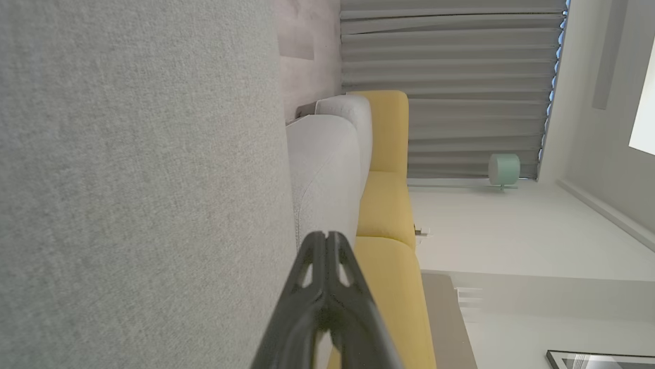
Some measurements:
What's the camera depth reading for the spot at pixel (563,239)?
approximately 234.6 cm
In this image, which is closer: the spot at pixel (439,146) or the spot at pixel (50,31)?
the spot at pixel (50,31)
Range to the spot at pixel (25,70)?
approximately 10.9 cm
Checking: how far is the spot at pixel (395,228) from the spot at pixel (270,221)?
approximately 161.6 cm
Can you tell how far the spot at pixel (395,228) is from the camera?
approximately 186.4 cm
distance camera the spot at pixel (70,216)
approximately 12.1 cm
